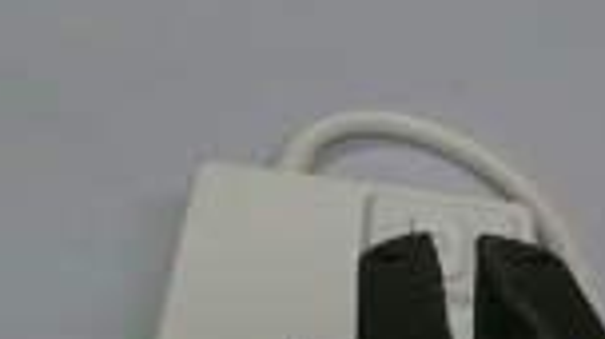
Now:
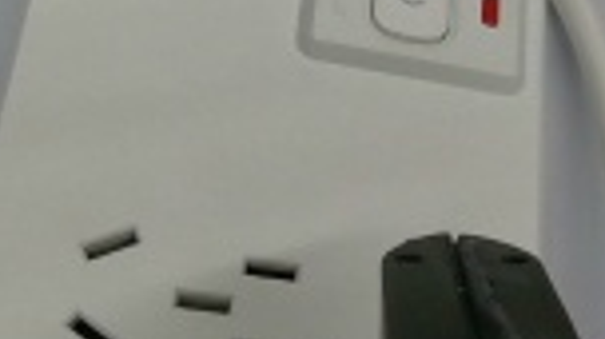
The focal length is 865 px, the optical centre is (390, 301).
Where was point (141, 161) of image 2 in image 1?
out of view
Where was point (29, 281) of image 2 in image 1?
out of view
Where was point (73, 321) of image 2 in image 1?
out of view
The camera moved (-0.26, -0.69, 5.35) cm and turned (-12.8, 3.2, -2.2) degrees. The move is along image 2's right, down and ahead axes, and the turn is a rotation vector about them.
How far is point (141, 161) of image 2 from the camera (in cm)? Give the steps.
In image 1: out of view, so can't triangulate
Depth by eye: about 13.0 cm
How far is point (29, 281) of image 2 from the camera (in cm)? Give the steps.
In image 1: out of view, so can't triangulate
Depth by eye: about 12.1 cm
